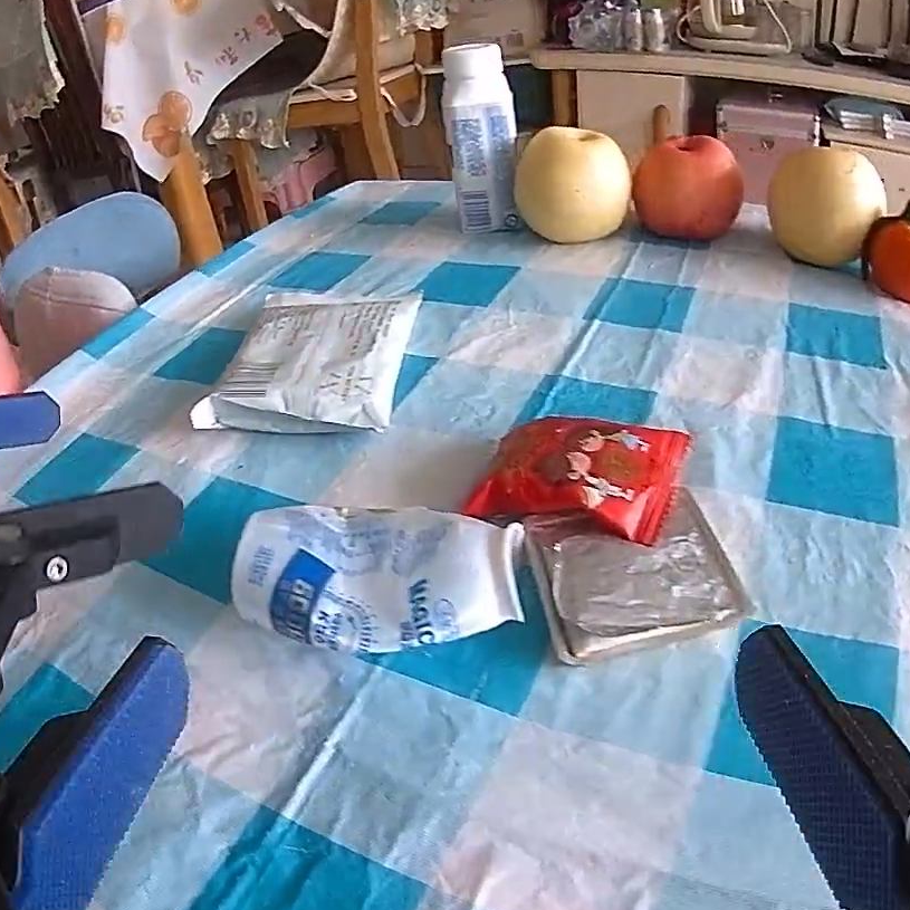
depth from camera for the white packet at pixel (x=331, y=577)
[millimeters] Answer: 210 mm
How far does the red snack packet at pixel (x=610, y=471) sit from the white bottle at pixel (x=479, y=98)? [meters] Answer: 0.302 m
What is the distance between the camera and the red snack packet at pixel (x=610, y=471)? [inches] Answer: 9.1 in
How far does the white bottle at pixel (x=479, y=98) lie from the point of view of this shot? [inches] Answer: 16.2 in
